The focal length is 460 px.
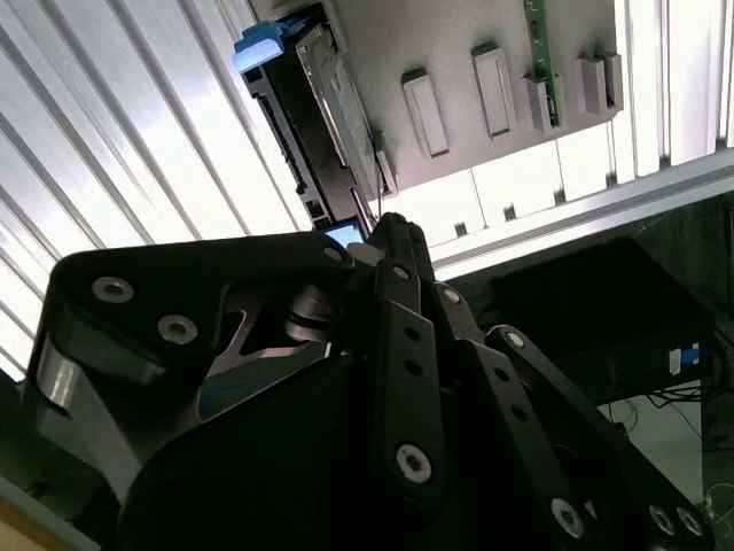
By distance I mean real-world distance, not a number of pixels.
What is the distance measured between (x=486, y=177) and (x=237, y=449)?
31.4 centimetres

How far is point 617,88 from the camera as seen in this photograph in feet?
0.918

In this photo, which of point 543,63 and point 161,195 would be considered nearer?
point 543,63

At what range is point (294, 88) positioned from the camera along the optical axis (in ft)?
0.525

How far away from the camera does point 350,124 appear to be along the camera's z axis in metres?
0.217

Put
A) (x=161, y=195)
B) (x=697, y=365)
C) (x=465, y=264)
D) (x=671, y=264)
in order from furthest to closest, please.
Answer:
1. (x=671, y=264)
2. (x=697, y=365)
3. (x=465, y=264)
4. (x=161, y=195)

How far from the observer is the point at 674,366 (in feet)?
3.491

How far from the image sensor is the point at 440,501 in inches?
2.50

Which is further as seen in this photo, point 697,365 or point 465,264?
point 697,365

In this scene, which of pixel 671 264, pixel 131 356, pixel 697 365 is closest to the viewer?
pixel 131 356

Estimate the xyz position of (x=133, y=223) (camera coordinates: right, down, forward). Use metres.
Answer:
(-0.185, -0.040, 0.359)

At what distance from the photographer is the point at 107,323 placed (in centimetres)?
7.0

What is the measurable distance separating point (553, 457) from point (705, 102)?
348mm

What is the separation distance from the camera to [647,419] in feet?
4.771

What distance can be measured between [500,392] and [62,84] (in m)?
0.349

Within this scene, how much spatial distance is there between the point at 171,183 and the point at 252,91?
21.0 centimetres

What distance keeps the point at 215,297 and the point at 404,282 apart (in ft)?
0.169

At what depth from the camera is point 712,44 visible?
0.965 ft

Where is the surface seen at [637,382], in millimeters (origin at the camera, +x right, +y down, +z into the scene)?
(661, 268, 1097)

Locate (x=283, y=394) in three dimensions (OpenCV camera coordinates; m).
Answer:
(-0.014, 0.020, 0.076)

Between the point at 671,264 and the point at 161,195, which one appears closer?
the point at 161,195

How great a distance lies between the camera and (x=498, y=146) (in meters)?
0.320

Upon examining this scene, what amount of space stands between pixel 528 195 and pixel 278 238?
0.286 meters
